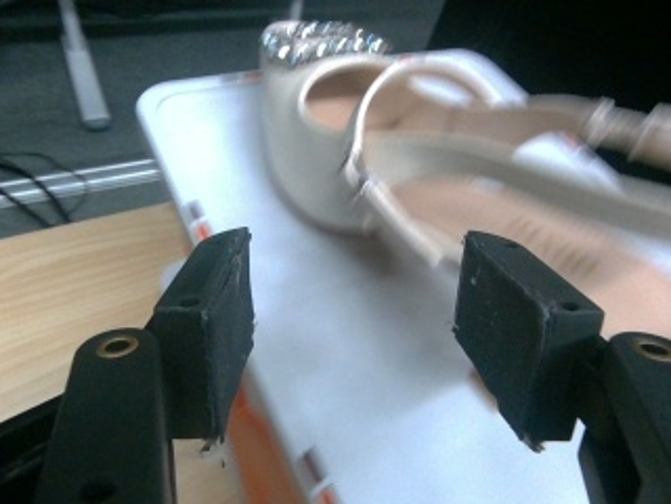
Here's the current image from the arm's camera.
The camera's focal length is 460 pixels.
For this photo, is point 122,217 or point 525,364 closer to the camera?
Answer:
Point 525,364
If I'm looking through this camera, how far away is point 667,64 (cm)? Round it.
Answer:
Around 82 cm
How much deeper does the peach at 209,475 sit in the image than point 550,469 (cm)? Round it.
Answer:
Peach not visible
